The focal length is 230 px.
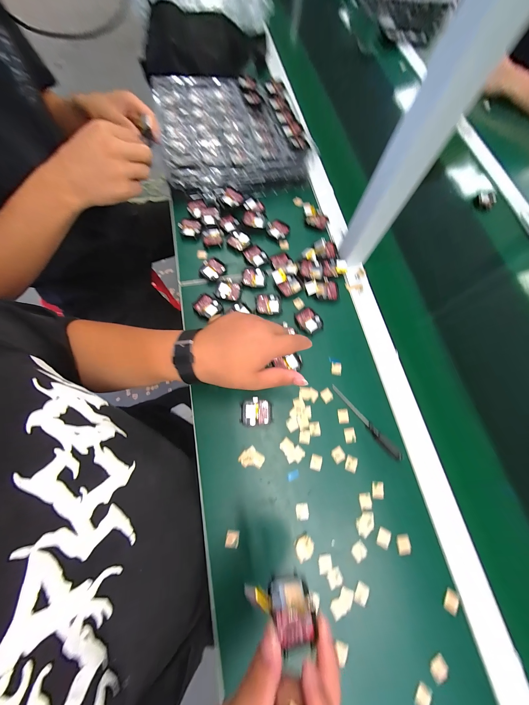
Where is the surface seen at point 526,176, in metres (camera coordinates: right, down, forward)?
(0.879, -0.591, 0.787)

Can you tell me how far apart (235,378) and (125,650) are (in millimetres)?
253

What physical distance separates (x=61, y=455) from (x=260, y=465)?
8.76 inches

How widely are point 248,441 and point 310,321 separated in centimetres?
21.3

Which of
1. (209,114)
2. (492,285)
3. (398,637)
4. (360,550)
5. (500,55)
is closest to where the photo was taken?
(500,55)

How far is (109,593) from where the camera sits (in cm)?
19.6

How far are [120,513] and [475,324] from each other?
37.29 inches

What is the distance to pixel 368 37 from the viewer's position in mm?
893

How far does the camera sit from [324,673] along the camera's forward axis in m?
0.169

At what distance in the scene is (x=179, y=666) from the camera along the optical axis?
30.0 cm

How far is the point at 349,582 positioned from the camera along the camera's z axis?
290mm

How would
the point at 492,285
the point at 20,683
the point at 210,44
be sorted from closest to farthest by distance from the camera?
the point at 20,683
the point at 210,44
the point at 492,285

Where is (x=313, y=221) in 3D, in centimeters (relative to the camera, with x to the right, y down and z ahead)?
(9.7, -26.1, 46.9)

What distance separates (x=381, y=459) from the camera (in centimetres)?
33.6

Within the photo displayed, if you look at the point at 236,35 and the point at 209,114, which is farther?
the point at 236,35

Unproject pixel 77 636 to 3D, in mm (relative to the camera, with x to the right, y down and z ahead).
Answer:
(-132, 201, 166)

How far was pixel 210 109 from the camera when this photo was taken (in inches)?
18.84

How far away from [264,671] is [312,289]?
42.6cm

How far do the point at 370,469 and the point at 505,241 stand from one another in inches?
25.47

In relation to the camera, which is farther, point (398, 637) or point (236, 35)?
point (236, 35)

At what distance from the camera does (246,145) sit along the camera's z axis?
45.3cm

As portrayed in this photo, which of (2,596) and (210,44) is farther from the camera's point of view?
(210,44)

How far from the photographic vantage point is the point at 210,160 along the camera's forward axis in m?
0.437
